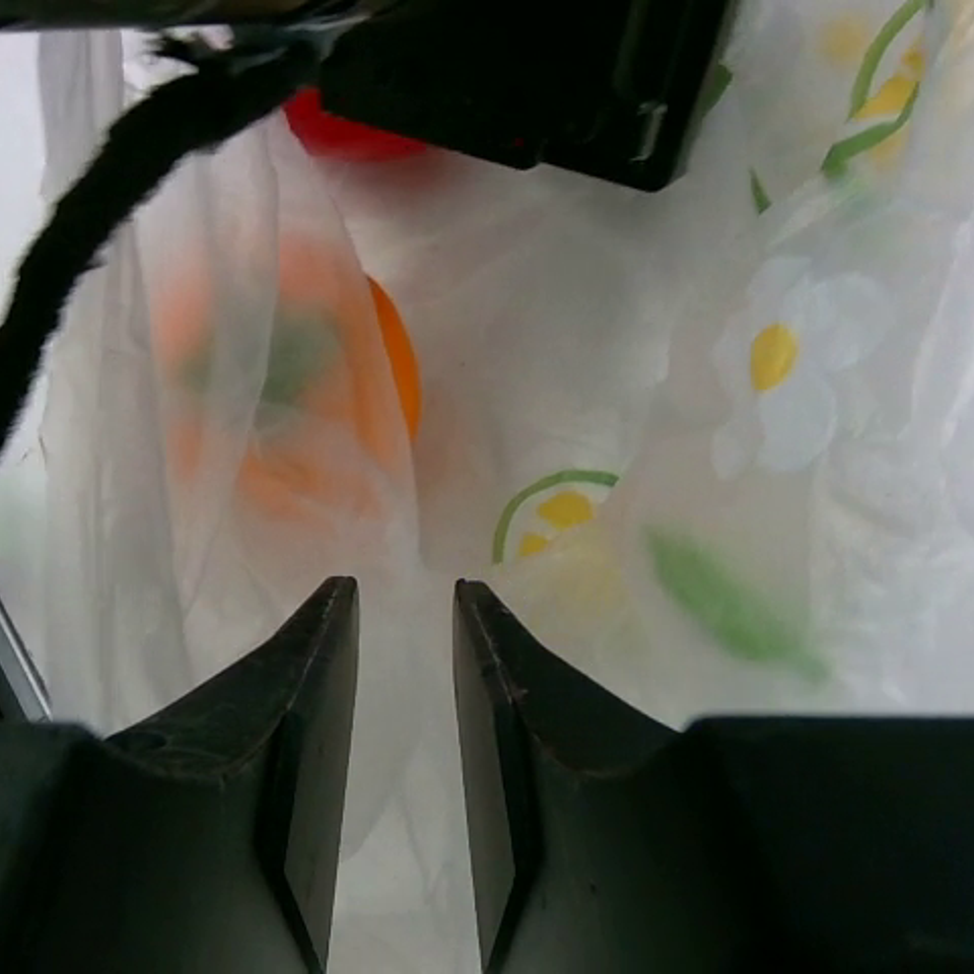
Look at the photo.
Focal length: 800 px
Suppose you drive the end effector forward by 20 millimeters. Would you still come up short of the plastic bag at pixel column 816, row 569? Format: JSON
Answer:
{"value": true}
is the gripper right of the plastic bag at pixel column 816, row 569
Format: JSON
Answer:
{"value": false}
